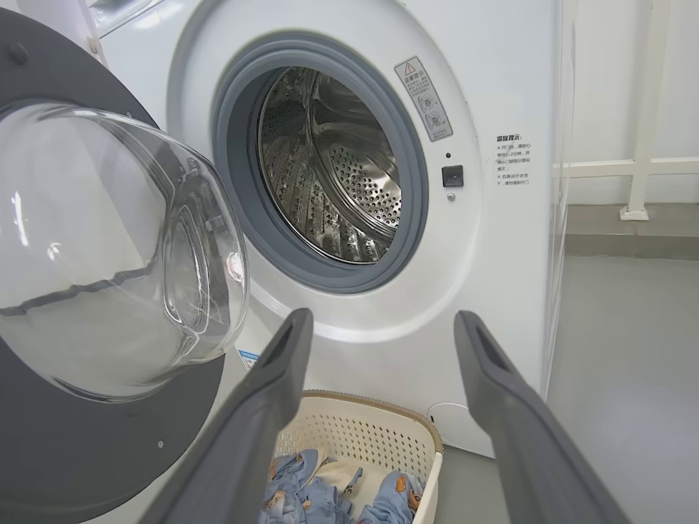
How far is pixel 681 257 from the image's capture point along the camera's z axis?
2.828 feet

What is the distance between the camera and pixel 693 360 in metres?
0.607

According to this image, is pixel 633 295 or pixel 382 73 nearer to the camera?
pixel 382 73

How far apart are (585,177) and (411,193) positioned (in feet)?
2.777

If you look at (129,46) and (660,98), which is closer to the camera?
(129,46)

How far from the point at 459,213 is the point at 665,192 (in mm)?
969

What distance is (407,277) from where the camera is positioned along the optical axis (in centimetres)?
45.9

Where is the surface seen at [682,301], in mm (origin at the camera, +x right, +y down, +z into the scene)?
(738, 88, 743)

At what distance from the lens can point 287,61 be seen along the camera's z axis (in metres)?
0.388

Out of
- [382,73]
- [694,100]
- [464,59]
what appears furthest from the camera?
[694,100]

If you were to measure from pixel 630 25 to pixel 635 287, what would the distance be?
2.030 feet

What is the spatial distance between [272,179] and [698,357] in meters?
0.823

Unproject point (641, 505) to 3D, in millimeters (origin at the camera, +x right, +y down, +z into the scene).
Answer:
(380, 319, 435)

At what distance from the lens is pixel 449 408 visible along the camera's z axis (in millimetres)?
510

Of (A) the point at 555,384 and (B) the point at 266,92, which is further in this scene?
(A) the point at 555,384

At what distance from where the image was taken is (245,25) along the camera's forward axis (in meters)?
0.388

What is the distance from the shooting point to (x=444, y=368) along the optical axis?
1.568 ft

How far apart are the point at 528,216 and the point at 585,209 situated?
35.57 inches

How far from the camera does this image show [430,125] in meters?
0.350

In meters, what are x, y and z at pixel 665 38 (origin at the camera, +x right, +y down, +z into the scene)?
(0.714, -0.509, 0.746)

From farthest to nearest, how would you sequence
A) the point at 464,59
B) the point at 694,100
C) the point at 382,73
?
the point at 694,100, the point at 382,73, the point at 464,59

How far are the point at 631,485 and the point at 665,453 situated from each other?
80 millimetres

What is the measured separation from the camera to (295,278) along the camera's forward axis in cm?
55.4
